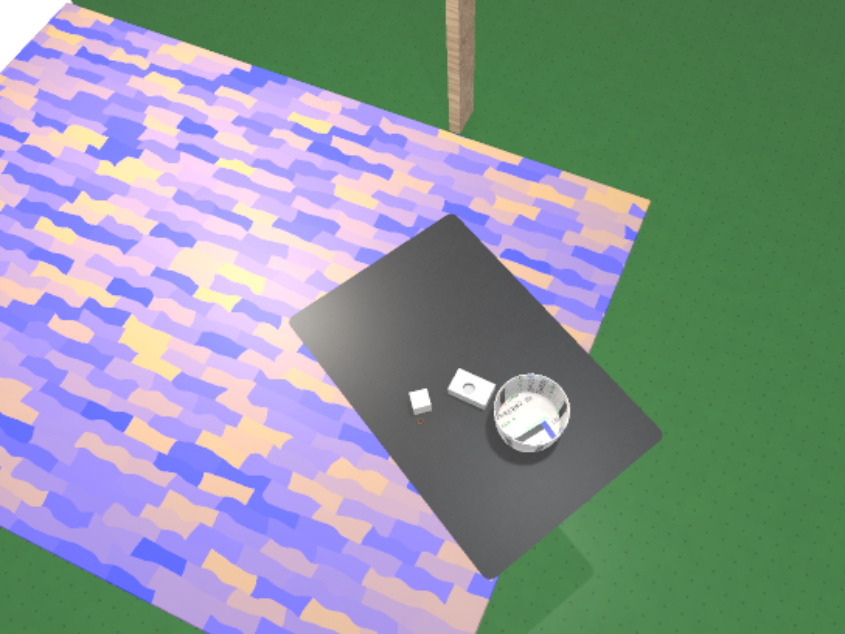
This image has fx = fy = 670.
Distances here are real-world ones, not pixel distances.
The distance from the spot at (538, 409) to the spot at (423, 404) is 8 in.
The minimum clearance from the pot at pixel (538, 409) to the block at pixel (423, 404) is 4 in.
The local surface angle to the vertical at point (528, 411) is 90°.
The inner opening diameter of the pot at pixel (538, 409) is 5 in.
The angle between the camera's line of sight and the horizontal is 62°.
